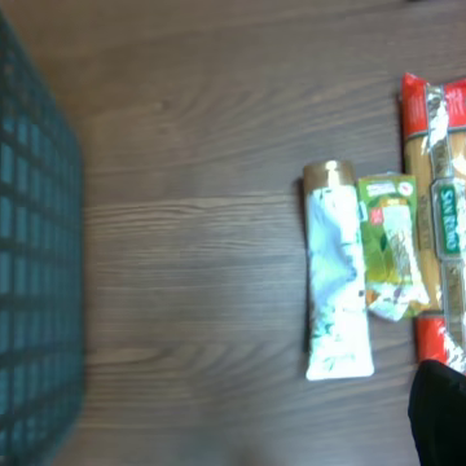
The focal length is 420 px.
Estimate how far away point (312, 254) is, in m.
0.427
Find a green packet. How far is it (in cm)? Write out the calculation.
Position in the image: (396, 290)
Edge pixels: (387, 174), (399, 319)
Span in the image = sqrt((399 - 387)^2 + (319 - 174)^2) = 145 px
Actual span ≈ 13.9 cm
Depth = focal length * actual span / span in the image = 420 * 13.9 / 145 = 40.3 cm
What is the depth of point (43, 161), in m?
0.335
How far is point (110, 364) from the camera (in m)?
0.457
